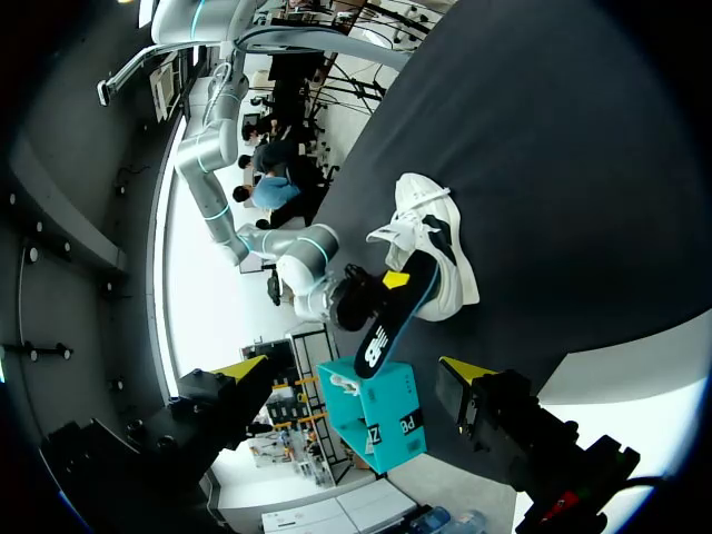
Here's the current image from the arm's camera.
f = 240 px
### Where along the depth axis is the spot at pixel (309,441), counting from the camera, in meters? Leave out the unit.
2.52

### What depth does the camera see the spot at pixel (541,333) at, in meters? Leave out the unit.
0.25

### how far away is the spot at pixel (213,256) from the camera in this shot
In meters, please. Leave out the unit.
3.03

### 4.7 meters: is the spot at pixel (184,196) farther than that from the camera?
No.

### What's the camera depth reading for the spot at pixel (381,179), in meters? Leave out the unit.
0.59

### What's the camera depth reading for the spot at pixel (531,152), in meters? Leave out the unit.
0.23

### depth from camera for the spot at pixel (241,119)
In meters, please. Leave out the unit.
3.58

